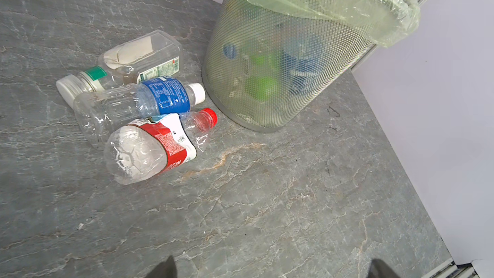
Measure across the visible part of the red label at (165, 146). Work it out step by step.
True size: about 5.6 cm
Opposite edges: (154, 123), (175, 166)
Size in the image = sqrt((175 - 154)^2 + (166 - 123)^2) = 48 px
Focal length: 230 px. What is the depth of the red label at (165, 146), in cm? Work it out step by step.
Depth = focal length * true size / size in the image = 230 * 5.6 / 48 = 26.8 cm
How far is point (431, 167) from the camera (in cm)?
72.9
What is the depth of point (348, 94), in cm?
77.0
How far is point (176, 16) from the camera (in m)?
0.502
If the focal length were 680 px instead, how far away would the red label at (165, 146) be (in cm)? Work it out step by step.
Depth = focal length * true size / size in the image = 680 * 5.6 / 48 = 79.3 cm
